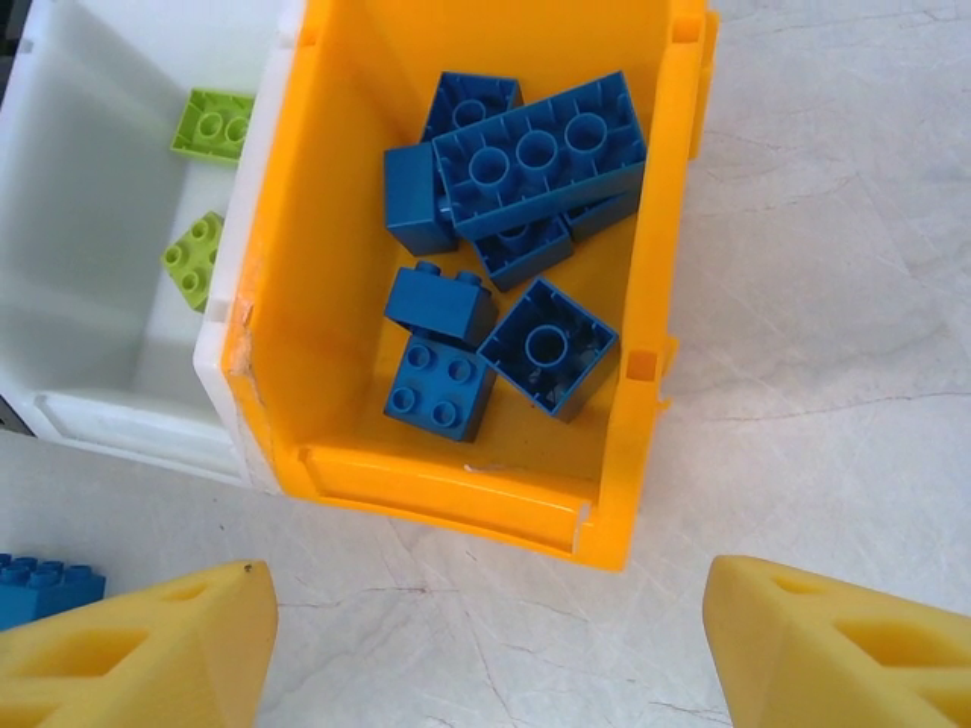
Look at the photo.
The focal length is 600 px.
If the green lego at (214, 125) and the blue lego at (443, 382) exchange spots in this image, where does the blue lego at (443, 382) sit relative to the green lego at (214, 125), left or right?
left
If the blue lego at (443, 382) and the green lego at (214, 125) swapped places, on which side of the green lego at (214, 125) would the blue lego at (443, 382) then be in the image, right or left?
left
